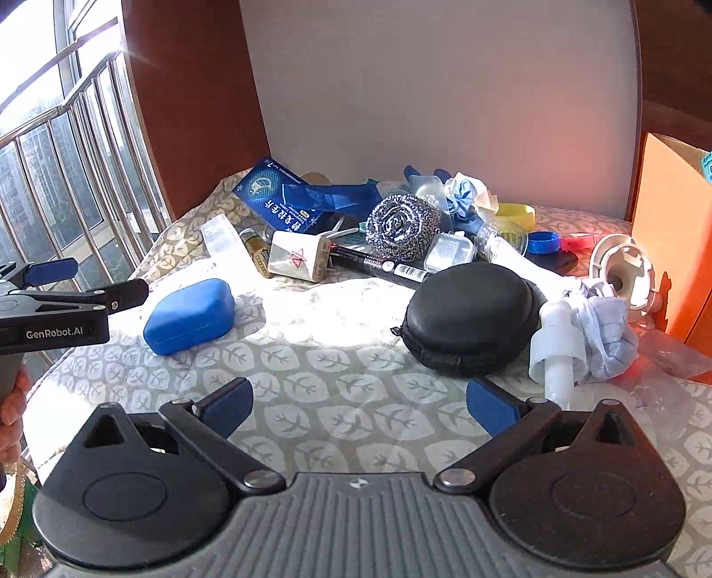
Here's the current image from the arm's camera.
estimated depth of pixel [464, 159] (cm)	35
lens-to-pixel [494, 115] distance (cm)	30
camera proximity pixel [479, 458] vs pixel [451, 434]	pixel [479, 458]
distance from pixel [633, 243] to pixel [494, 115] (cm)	23
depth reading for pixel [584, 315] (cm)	14
